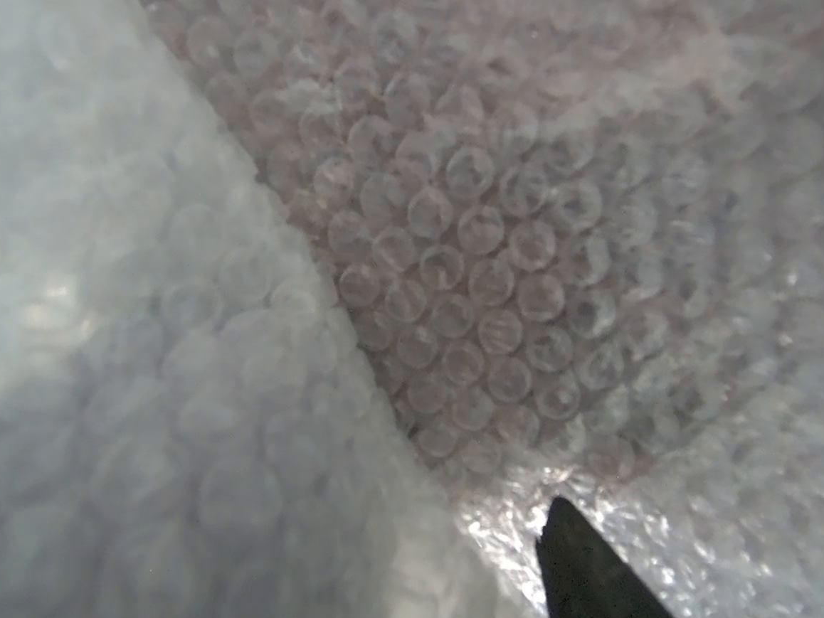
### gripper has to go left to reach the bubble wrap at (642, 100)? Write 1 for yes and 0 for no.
0

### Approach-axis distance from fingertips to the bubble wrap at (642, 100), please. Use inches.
Approximately 1.1 inches

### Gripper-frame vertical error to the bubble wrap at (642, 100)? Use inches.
Up by 2.8 inches

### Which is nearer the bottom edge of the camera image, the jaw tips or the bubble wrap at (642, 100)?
The jaw tips

